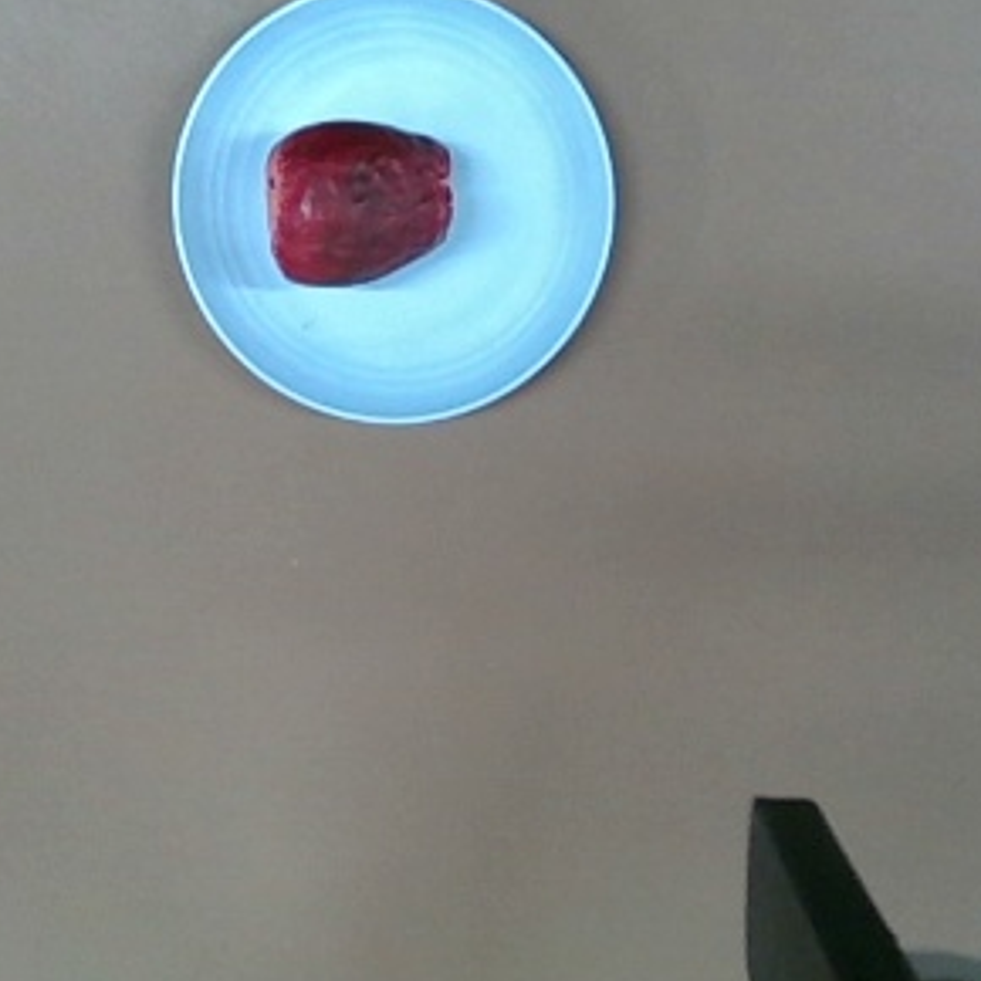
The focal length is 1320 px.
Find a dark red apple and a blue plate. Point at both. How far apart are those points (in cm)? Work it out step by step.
Dark red apple: pixel (360, 204), depth: about 54.8 cm
Blue plate: pixel (414, 346), depth: about 61.9 cm
Offset across the image: about 6.1 cm
Depth offset = 61.9 - 54.8 = 7.1 cm
Total distance = sqrt(offset across the image^2 + depth offset^2) = sqrt(6.1^2 + 7.1^2) = 9.4 cm
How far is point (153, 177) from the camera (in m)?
0.618
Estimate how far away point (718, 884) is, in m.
0.677
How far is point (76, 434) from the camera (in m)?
0.643
